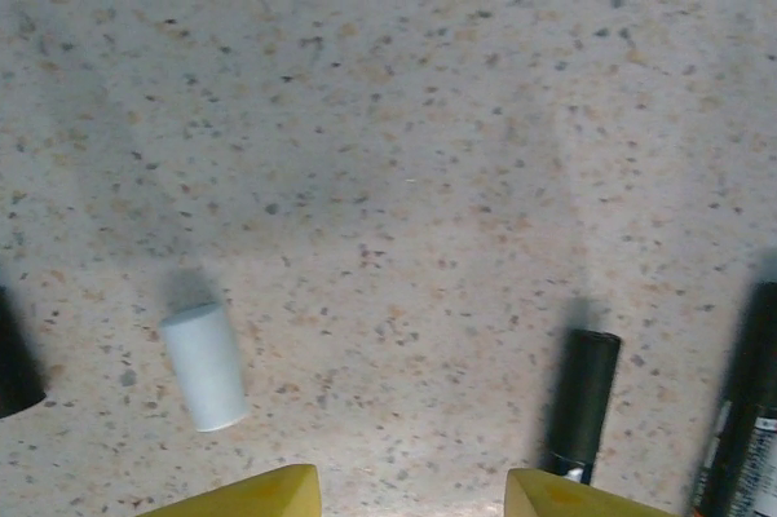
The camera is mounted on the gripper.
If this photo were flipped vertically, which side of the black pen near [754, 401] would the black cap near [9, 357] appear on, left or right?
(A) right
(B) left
B
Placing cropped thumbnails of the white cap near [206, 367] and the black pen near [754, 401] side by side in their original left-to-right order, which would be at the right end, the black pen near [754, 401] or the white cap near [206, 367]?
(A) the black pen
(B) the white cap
A
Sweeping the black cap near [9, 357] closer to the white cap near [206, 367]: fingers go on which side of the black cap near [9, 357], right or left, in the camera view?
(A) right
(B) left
B
